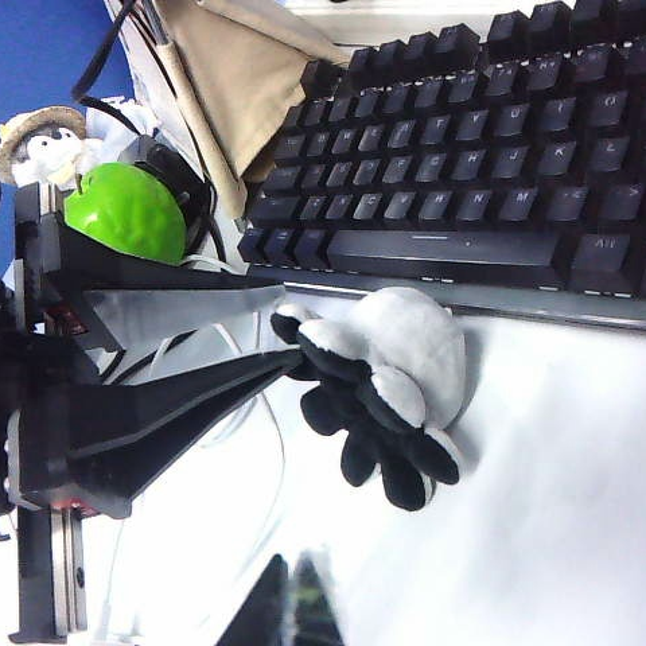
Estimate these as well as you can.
Prompt: Should a rope on the keyboard at column 564, row 167 be pulled leftwards to centre it in the frame?
Response: yes

Prompt: Judging by the camera image, is 'the gripper is not to the left of the green apple' false or true?
Response: true

Prompt: Is the statement 'the green apple is to the left of the gripper, as the camera sees it' false or true?
Response: true

